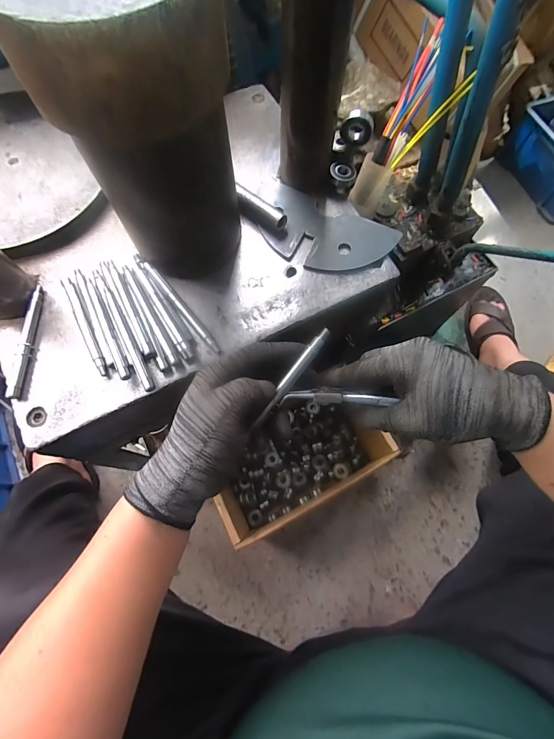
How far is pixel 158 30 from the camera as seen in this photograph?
19.7cm

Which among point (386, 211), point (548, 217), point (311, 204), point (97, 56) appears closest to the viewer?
point (97, 56)

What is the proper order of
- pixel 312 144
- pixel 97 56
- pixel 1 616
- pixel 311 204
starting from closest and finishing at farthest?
pixel 97 56, pixel 1 616, pixel 312 144, pixel 311 204

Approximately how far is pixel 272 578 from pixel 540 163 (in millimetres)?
1267

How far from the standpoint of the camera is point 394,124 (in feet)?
1.554

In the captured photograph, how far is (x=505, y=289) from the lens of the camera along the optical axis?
0.946 m

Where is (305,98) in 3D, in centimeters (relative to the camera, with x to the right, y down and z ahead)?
(3.0, -28.2, 36.7)

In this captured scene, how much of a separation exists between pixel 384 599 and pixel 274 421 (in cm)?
61.8

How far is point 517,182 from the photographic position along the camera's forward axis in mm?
1036

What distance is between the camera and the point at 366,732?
0.256 metres

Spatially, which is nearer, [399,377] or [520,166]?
[399,377]

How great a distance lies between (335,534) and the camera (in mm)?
747

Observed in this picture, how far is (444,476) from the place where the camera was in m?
0.787

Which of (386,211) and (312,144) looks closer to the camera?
(312,144)

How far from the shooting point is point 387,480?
0.787m

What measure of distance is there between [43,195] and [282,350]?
0.386 meters

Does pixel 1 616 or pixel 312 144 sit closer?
pixel 1 616

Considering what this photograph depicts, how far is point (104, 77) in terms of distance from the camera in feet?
0.676

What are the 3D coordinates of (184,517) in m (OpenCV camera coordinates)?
(-0.072, 0.115, 0.274)

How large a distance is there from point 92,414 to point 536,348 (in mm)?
1019

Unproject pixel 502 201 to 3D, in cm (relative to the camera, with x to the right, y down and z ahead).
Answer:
(66.2, -49.3, 103.7)

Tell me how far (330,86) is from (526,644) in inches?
23.17

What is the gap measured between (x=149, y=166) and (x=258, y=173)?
9.44 inches
